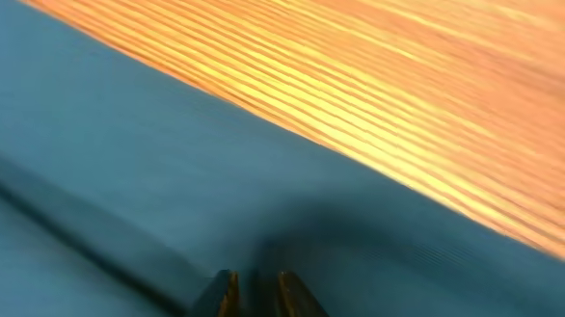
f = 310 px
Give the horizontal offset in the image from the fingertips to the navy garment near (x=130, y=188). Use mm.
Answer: left 53 millimetres
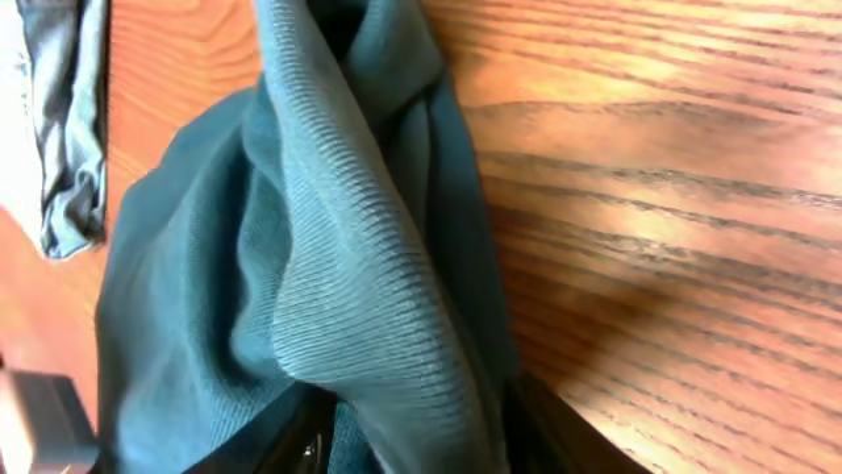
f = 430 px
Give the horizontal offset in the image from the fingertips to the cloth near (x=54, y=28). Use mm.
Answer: left 263 millimetres
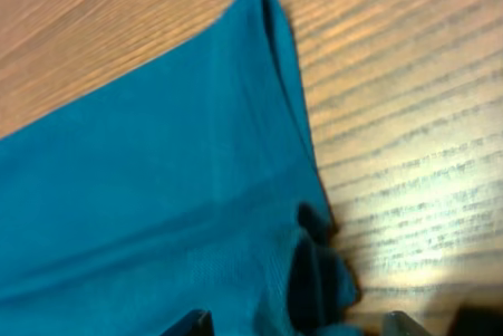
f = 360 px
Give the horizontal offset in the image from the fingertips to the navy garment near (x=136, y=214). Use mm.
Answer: left 91 millimetres
